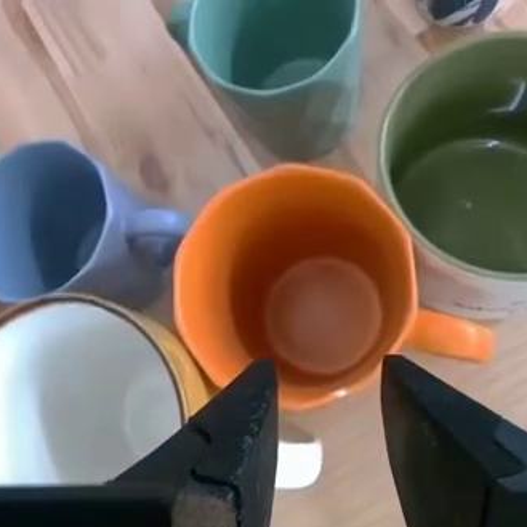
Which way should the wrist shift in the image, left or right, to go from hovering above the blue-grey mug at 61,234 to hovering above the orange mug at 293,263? Right.
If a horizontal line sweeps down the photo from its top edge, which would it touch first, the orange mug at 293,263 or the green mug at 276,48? The green mug.
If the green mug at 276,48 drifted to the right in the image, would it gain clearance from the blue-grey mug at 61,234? Yes.
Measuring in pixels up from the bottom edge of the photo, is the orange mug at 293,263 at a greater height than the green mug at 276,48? No.
